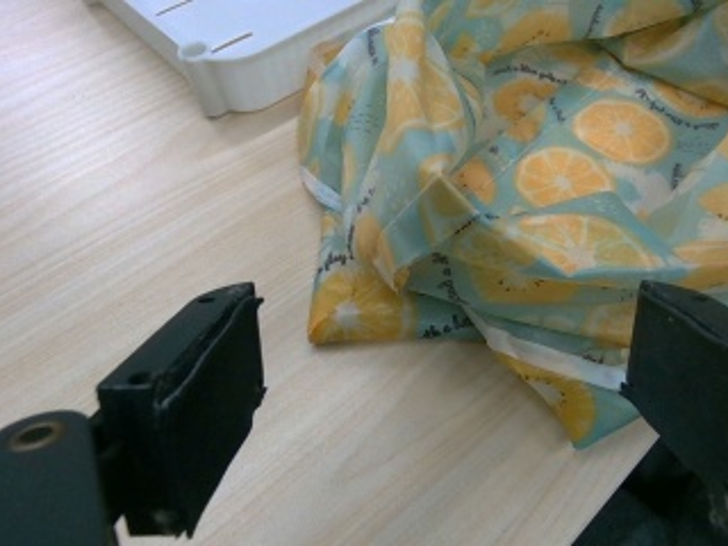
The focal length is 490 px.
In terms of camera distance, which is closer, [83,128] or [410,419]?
[410,419]

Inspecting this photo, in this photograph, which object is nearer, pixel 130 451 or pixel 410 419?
pixel 130 451

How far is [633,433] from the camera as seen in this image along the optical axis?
0.173 m

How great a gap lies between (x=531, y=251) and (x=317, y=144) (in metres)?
0.134

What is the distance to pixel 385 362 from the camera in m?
0.195

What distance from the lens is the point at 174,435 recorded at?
0.226ft

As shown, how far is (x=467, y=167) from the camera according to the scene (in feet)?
0.793

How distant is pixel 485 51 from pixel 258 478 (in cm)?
23.2

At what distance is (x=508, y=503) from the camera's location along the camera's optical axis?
163 mm

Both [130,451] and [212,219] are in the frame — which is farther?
[212,219]

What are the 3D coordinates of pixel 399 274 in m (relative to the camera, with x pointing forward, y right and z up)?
(0.144, 0.011, 0.000)

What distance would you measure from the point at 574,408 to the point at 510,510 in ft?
0.133

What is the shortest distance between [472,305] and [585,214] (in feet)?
0.157

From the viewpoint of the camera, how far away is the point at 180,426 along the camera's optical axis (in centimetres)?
7.1

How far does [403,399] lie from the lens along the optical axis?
186 millimetres

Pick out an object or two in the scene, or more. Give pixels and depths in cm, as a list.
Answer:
- fruit-print cloth bag [597,171]: 23.7 cm

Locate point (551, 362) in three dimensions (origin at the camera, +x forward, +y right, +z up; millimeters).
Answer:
(162, 64, -31)

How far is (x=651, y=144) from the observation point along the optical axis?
0.801 feet
